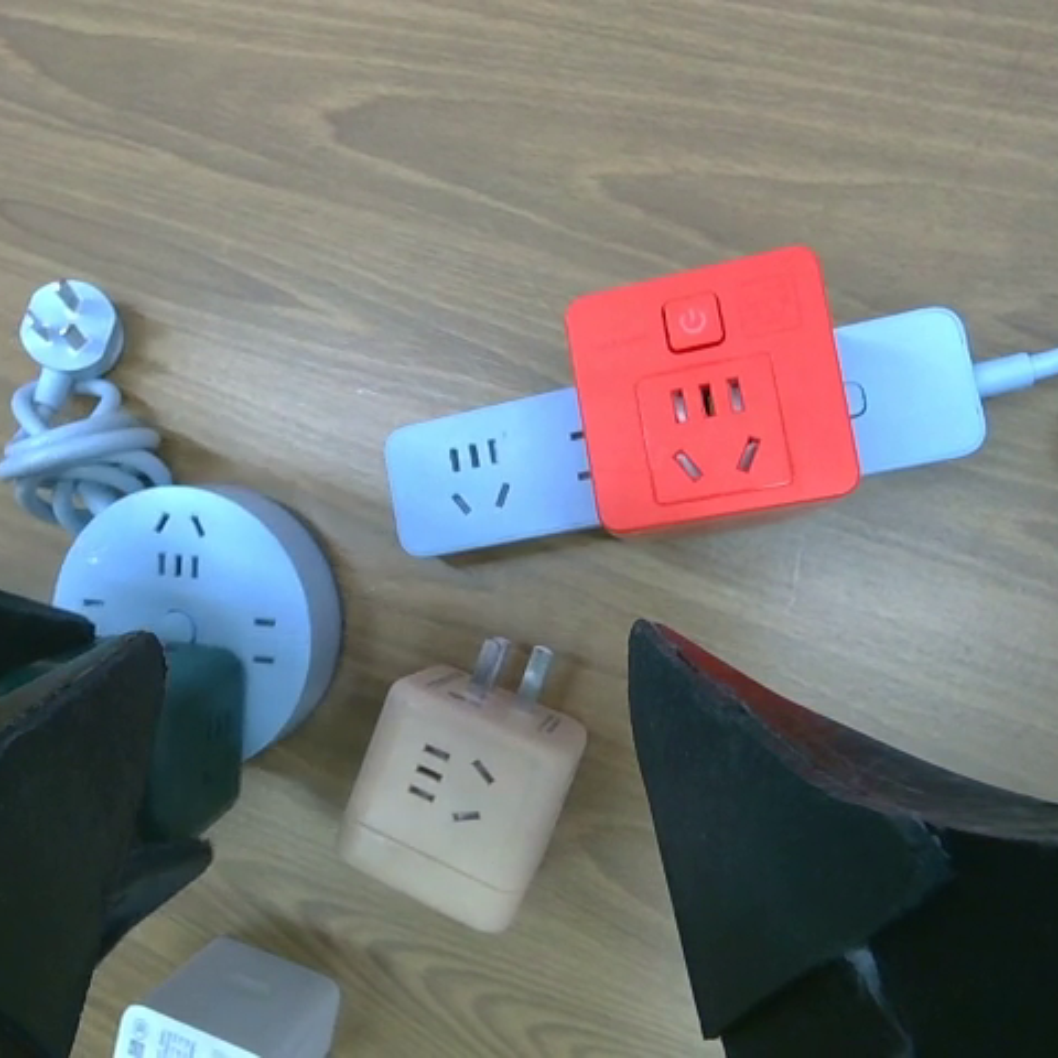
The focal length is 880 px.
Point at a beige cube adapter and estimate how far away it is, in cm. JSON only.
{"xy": [470, 761], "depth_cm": 24.4}
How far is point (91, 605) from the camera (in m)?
0.310
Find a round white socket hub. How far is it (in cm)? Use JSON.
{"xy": [214, 567], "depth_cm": 29.7}
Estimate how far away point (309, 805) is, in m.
0.318
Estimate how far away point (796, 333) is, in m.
0.198
